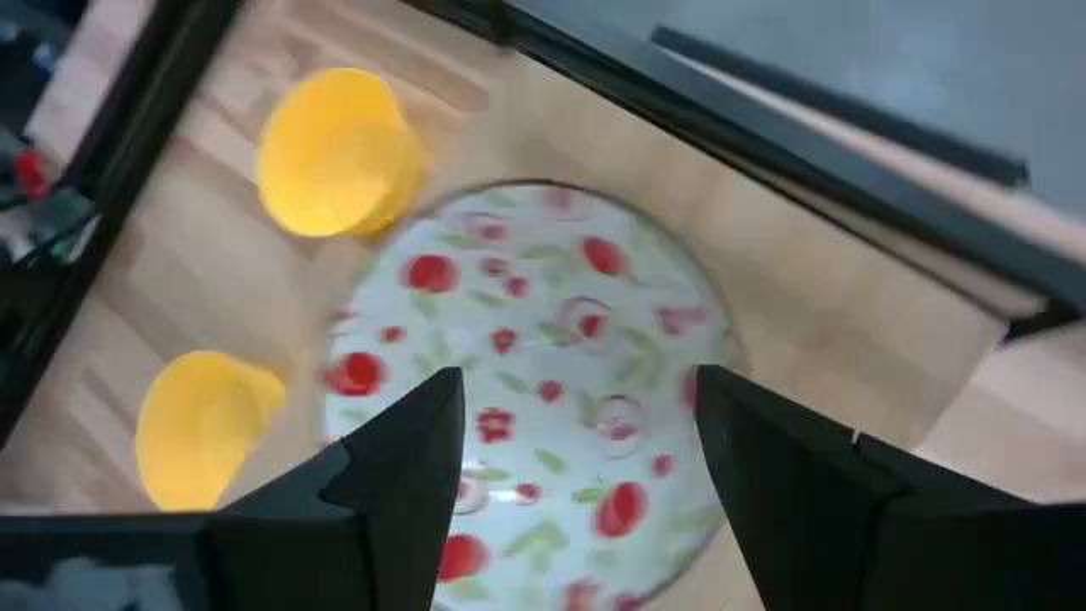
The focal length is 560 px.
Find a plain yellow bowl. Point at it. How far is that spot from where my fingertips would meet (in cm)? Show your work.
Where the fingertips would meet: at (594, 397), depth ≈ 10.9 cm
Plain yellow bowl: at (212, 399), depth ≈ 41.6 cm
Forward = object depth - fingertip depth = 41.6 - 10.9 = 30.7 cm
Right of the fingertips ≈ -25.9 cm
Down from the fingertips ≈ 5.5 cm
Distance = √(forward² + right² + down²) = √(30.7² + (-25.9)² + 5.5²) = 40.5 cm
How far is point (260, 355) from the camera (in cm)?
43.0
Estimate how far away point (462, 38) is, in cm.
40.6
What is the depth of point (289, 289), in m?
0.429
